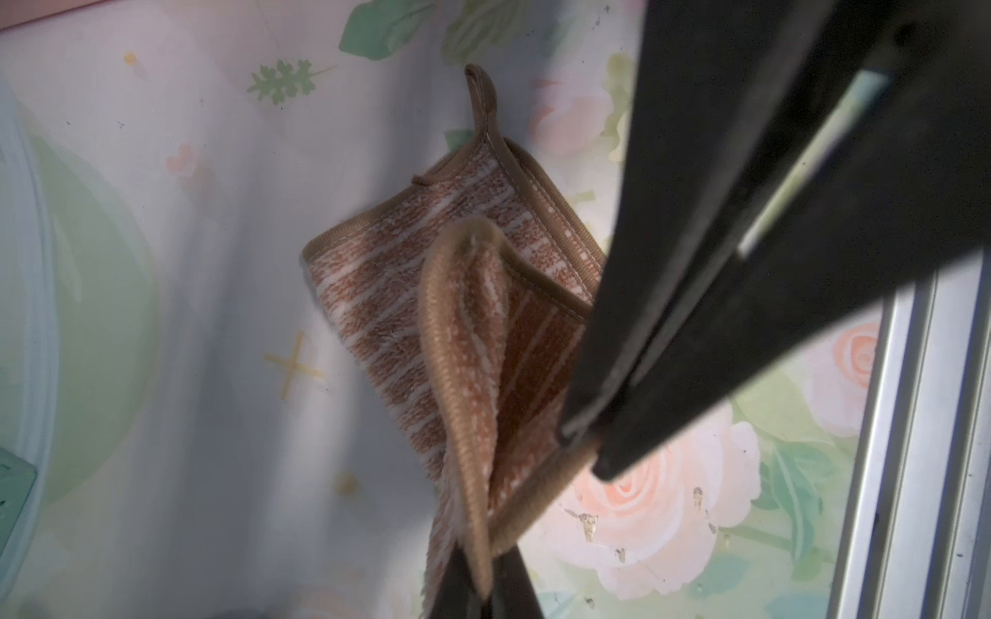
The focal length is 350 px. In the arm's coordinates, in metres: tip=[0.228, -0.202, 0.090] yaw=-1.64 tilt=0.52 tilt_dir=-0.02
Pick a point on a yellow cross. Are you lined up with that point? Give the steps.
Yellow cross: pixel (290, 364)
Spot straight below the gripper: (488, 518)
Gap right in the image ≈ -0.101 m
Gap up in the image ≈ 0.035 m
Image right, in the arm's axes = (cos(yaw), sin(yaw)) = (cos(-1.64), sin(-1.64)) = (-0.069, -0.998)
Image up, in the arm's axes = (-sin(yaw), cos(yaw)) = (0.998, -0.069)
Move = gap right × image right + gap up × image up = -0.101 × (-0.069, -0.998) + 0.035 × (0.998, -0.069) = (0.042, 0.098) m
Goal = tip + move = (0.228, -0.202) + (0.042, 0.098) = (0.270, -0.104) m
Distance to move = √(0.042² + 0.098²) = 0.107 m
Lined up (within 0.02 m)? 0.107 ≥ 0.02, so no
